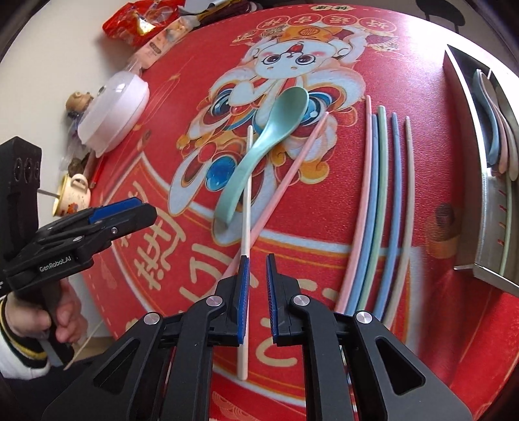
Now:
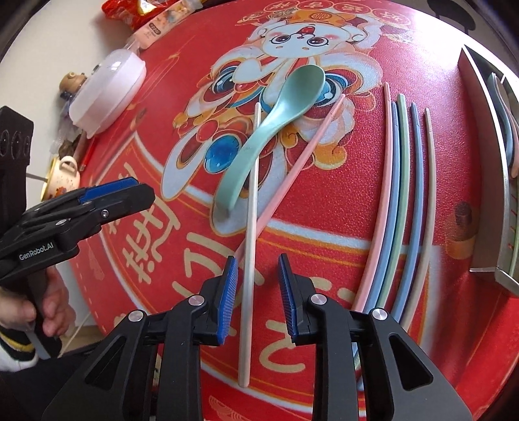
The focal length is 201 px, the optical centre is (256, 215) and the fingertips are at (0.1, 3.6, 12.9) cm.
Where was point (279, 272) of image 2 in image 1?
[266, 274]
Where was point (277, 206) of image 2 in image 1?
[268, 218]
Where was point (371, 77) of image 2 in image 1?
[354, 92]
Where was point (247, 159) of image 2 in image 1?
[240, 179]
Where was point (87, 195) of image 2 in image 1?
[95, 215]
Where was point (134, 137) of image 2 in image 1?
[141, 157]
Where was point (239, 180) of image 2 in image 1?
[234, 197]
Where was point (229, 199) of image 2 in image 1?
[226, 213]
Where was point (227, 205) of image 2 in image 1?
[225, 219]
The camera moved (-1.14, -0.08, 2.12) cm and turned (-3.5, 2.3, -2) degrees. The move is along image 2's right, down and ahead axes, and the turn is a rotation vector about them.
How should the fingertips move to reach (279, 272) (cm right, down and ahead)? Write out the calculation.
Same point in image 1: (266, 274)
Lens distortion: small
Without the rotation = (266, 274) rotated by (3.5, -2.3, 2) degrees = (256, 261)
Shift in x = 256 - 279 = -23 px
Pixels from centre = 256 - 256 = 0 px
Depth = (focal length * move right - pixels from centre * move ahead) / shift = (201 * (-1.14) - 0 * 2.12) / (-23) = (-229.14 - 0) / (-23) = -229.14 / (-23) = 10.0 cm
Right of the camera = (x - centre x) * depth / focal length = (279 - 256) * 10.0 / 201 = 1.1 cm
Down from the camera = (y - centre y) * depth / focal length = (272 - 215) * 10.0 / 201 = 2.8 cm
From the fingertips = (right, down, depth) - fingertips = (1.1, 2.8, 10.0) - (0.1, 3.6, 12.9) = (1.0, -0.8, -2.9) cm
If I closed now, would that point be between the fingertips? maybe
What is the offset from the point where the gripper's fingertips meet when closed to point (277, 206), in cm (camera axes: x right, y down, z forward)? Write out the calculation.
Same point in image 1: (268, 218)
Lens distortion: small
Without the rotation = (268, 218) rotated by (3.5, -2.3, 2) degrees = (260, 206)
Shift in x = 260 - 277 = -17 px
Pixels from centre = 260 - 256 = 4 px
Depth = (focal length * move right - pixels from centre * move ahead) / shift = (201 * (-1.14) - 4 * 2.12) / (-17) = (-229.14 - 8.48) / (-17) = -237.62 / (-17) = 14.0 cm
Right of the camera = (x - centre x) * depth / focal length = (277 - 256) * 14.0 / 201 = 1.5 cm
Down from the camera = (y - centre y) * depth / focal length = (206 - 215) * 14.0 / 201 = -0.6 cm
From the fingertips = (right, down, depth) - fingertips = (1.5, -0.6, 14.0) - (0.1, 3.6, 12.9) = (1.4, -4.2, 1.1) cm
If I closed now, would that point be between the fingertips? no
